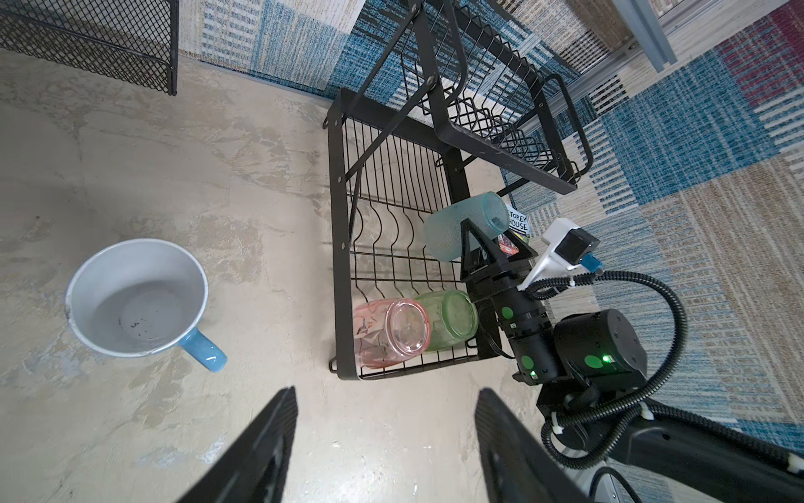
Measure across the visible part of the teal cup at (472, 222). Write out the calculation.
Physical span ≈ 13.6 cm
Edges: (426, 246), (506, 205)
Span in the image = √((506 − 426)² + (246 − 205)²) = 90 px
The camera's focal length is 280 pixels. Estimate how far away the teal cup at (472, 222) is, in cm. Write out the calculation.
Distance from the camera = focal length × physical span ÷ span in the image = 280 × 13.6 ÷ 90 = 42.3 cm
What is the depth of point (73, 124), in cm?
30.1
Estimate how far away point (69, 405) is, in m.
0.241
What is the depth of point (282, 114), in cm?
45.5
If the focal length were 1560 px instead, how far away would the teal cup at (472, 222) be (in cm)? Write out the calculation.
Distance from the camera = focal length × physical span ÷ span in the image = 1560 × 13.6 ÷ 90 = 235.7 cm
